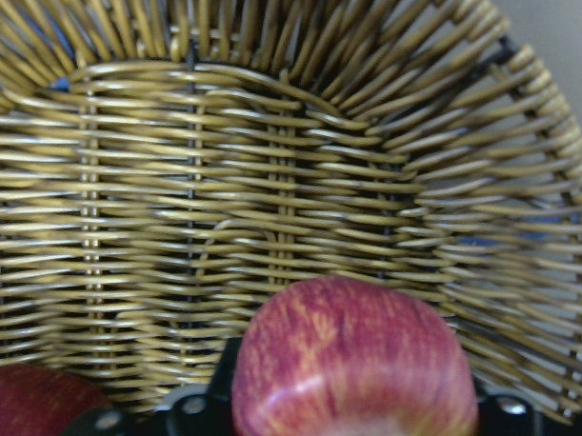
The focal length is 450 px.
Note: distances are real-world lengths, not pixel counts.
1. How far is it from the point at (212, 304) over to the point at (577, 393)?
About 11.7 centimetres.
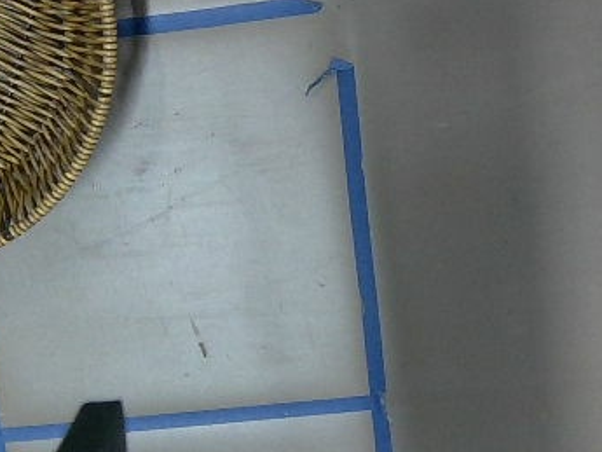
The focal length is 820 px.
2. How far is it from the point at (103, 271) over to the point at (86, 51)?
About 13.2 centimetres.
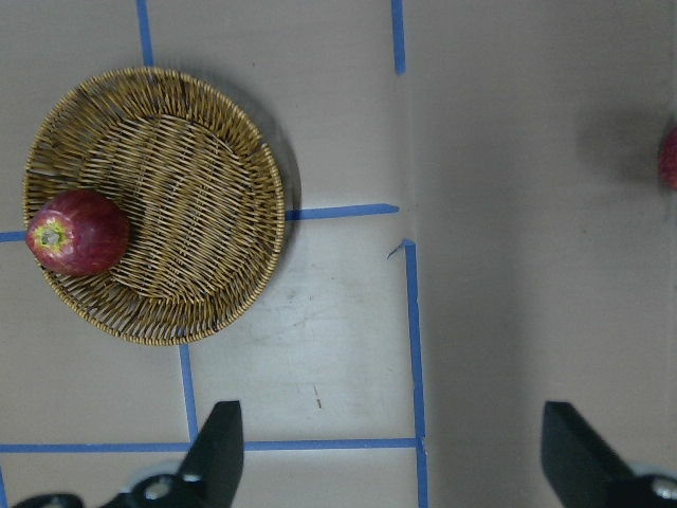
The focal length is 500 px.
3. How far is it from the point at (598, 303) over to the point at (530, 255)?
About 7.8 centimetres.
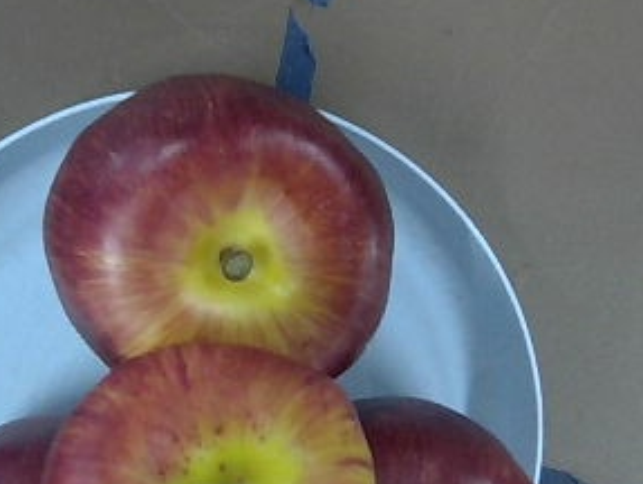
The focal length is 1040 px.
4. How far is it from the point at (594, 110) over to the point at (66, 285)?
About 15.6 centimetres.
